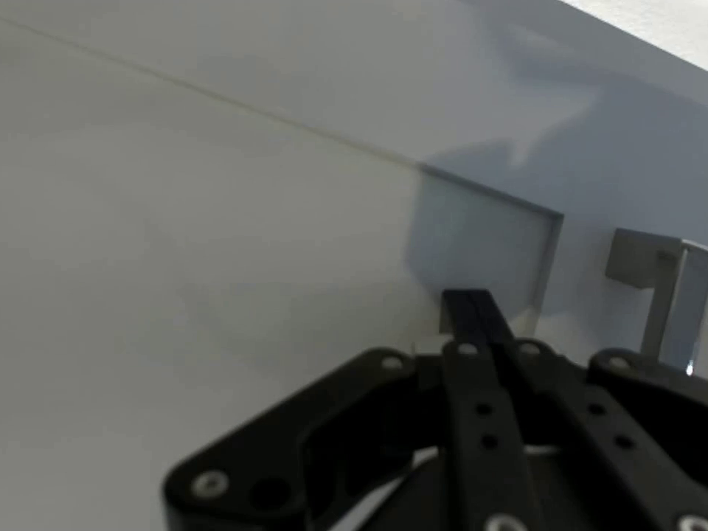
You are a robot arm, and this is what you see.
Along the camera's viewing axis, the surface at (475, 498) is 0.073 metres out.
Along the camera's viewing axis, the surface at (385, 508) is 0.084 metres out.
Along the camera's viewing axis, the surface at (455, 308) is 0.152 metres out.
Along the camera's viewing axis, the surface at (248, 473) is 0.088 metres out.
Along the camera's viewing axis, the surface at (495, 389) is 0.103 metres out.
